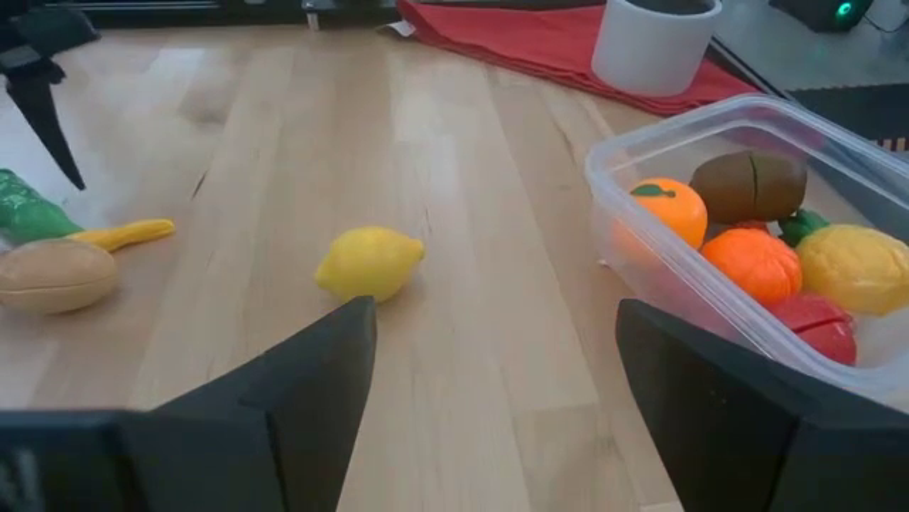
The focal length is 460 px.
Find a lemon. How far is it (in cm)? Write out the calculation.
Pixel: (374, 256)
Endpoints: (333, 242), (404, 284)
Span in the image = sqrt((404 - 333)^2 + (284 - 242)^2) = 82 px
Real span ≈ 4.6 cm
Distance = focal length * real span / span in the image = 460 * 4.6 / 82 = 25.8 cm
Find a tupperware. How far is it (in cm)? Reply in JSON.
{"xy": [857, 194], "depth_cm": 28.3}
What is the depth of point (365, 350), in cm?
9.5
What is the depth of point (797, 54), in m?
2.42
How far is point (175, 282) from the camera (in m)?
0.28
